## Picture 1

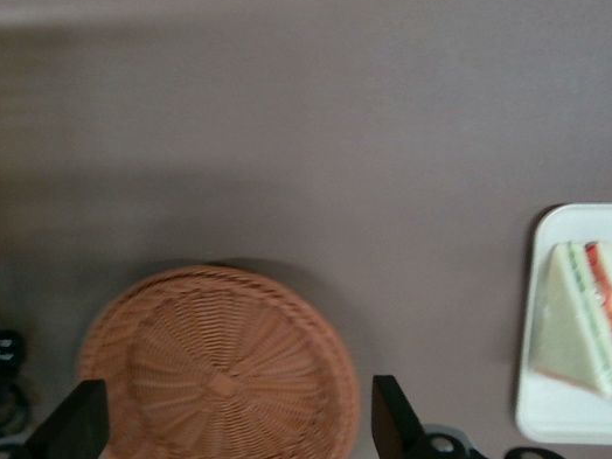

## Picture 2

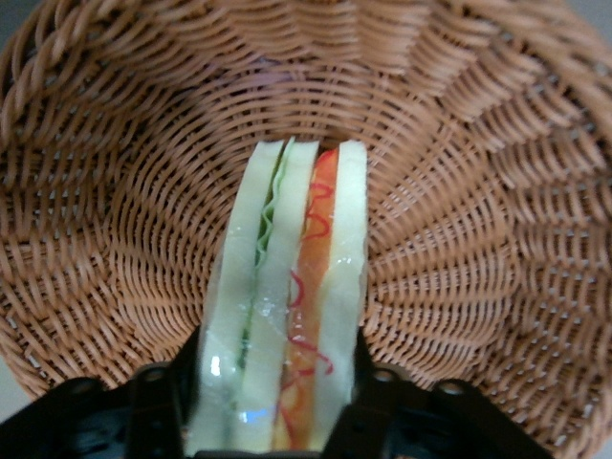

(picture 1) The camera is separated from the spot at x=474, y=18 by 42.1 centimeters.
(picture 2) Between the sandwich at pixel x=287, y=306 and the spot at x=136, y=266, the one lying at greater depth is the spot at x=136, y=266.
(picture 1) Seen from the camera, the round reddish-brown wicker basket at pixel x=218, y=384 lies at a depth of 50.7 centimeters.
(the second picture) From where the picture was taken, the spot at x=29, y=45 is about 12.6 centimeters away.
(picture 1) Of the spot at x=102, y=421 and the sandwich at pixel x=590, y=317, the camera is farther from the sandwich at pixel x=590, y=317.
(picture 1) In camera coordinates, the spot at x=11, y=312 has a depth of 51.6 centimeters.
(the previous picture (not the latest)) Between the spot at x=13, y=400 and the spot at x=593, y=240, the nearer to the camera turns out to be the spot at x=593, y=240.
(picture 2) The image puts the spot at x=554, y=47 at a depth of 10.9 centimeters.
